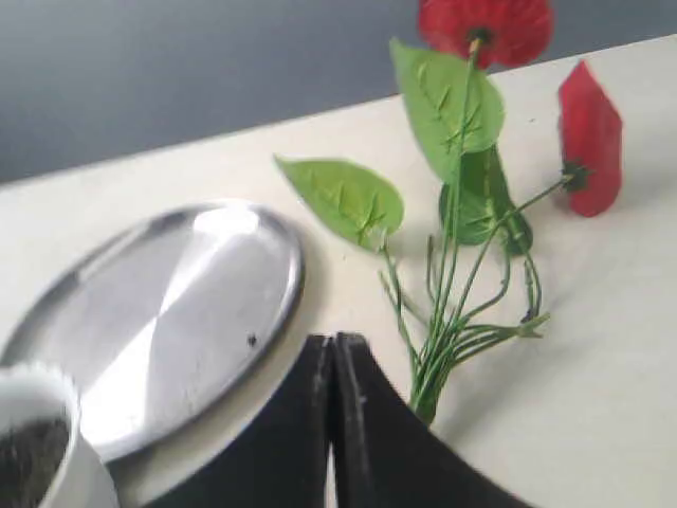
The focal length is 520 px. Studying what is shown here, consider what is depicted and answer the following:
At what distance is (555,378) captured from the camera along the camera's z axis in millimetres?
286

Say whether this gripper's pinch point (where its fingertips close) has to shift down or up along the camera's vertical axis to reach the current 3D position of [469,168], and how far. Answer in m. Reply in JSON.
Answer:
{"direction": "up", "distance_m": 0.079}

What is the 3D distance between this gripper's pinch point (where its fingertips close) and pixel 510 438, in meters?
0.19

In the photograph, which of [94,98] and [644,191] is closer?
[644,191]

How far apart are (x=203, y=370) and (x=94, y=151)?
802mm

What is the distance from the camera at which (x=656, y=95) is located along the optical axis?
1.542 ft

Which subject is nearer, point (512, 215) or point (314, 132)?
point (512, 215)

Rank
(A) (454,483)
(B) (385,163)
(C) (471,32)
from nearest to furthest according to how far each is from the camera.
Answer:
(A) (454,483) < (C) (471,32) < (B) (385,163)

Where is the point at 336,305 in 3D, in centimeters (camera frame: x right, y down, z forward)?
(0.0, 5.1, 37.4)

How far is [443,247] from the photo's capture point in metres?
0.38

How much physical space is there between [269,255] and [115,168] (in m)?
0.33

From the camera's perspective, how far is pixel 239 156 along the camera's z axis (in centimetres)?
59.6

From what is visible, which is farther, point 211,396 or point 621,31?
point 621,31

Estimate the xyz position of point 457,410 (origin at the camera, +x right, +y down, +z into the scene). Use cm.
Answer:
(6.6, 9.7, 28.7)

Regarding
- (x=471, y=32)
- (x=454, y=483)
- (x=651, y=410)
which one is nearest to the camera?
(x=454, y=483)

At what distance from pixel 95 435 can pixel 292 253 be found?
7.28 inches

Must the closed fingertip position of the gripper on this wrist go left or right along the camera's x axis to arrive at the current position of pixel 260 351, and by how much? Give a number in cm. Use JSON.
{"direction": "left", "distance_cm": 5.1}

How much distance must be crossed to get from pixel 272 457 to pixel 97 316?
0.42m

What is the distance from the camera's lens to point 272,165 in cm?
55.8

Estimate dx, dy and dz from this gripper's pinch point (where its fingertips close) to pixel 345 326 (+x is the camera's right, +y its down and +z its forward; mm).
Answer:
(6, 31, 236)

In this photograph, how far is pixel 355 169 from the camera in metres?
0.39

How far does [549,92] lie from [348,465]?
0.53 m

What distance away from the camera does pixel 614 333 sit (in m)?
0.30

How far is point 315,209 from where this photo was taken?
0.42m

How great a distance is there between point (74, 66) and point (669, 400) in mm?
970

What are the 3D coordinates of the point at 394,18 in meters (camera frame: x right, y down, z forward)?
(0.086, -0.325, 0.793)

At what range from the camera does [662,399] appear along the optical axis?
0.26 m
